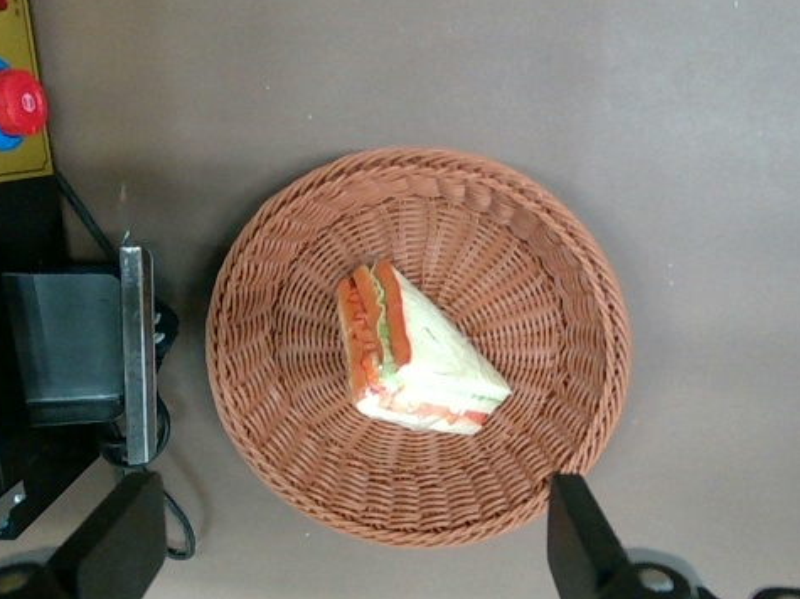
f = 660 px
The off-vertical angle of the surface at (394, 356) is 22 degrees.
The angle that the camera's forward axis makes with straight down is 16 degrees.
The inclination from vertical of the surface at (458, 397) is 40 degrees.
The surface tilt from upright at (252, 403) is 29 degrees.
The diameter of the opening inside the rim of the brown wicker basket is 27 cm.
